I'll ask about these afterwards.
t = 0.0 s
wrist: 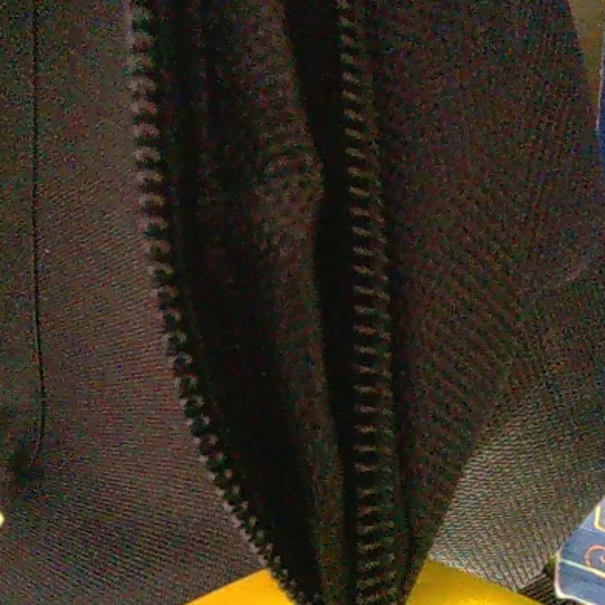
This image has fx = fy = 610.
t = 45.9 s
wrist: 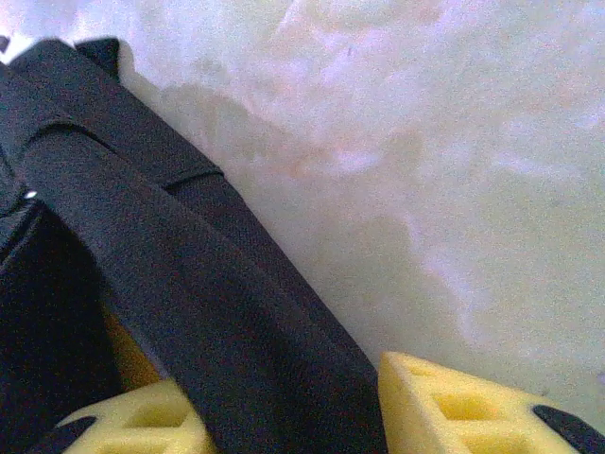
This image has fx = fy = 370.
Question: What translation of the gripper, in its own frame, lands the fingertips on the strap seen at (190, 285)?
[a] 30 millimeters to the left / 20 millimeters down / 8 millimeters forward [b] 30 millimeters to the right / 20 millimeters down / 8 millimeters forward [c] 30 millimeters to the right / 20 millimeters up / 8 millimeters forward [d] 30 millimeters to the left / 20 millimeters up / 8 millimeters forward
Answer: [d] 30 millimeters to the left / 20 millimeters up / 8 millimeters forward

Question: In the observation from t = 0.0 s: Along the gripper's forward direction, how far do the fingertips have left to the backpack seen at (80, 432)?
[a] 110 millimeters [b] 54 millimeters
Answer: [a] 110 millimeters

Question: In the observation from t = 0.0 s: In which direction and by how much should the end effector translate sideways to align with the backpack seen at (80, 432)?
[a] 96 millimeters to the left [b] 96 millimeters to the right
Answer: [a] 96 millimeters to the left

